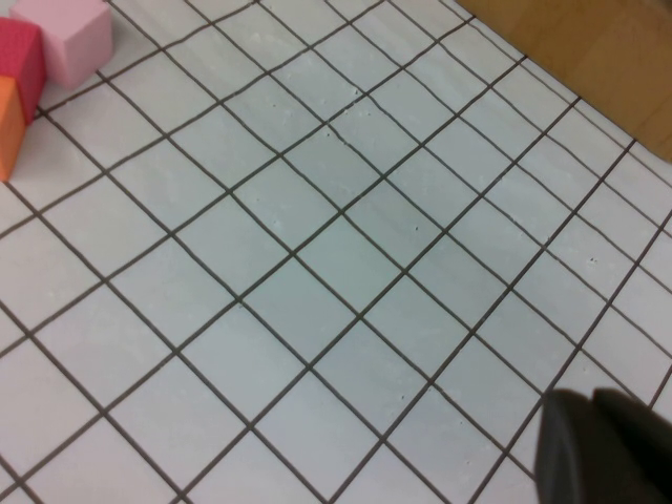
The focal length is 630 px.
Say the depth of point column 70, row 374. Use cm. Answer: Around 27.6 cm
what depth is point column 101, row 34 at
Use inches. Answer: Around 13.3 in
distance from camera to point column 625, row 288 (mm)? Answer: Around 380 mm
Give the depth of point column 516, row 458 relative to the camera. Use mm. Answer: Around 311 mm
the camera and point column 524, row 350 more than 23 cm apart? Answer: Yes
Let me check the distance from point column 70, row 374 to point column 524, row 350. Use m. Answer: Around 0.225 m
